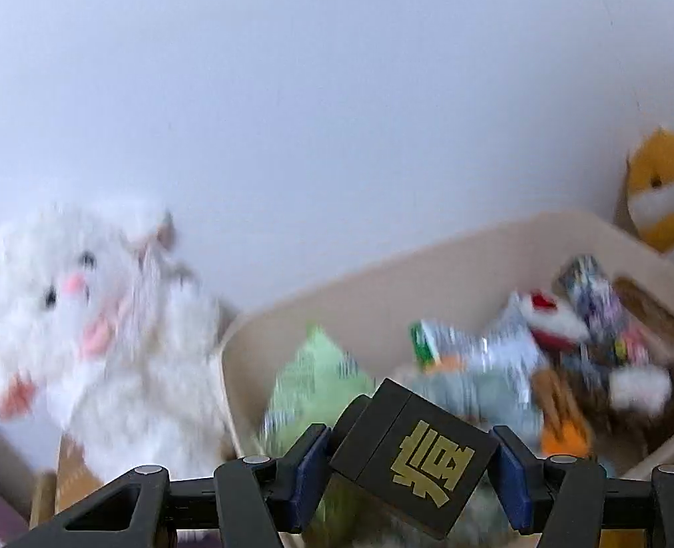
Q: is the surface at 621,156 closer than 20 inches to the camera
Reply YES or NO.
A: YES
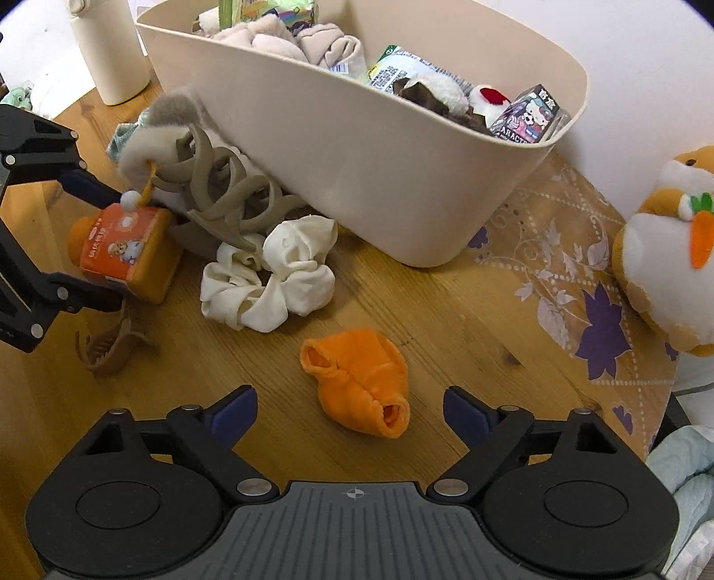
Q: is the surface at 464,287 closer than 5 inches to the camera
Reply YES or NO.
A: NO
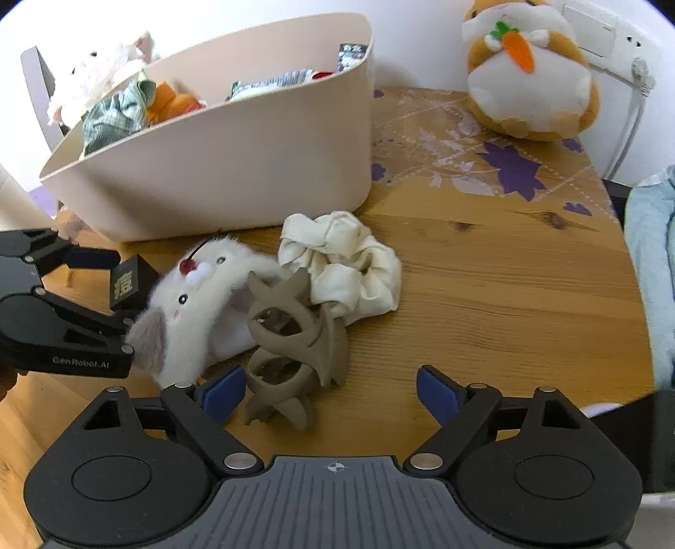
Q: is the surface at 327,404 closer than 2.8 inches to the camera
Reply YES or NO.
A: NO
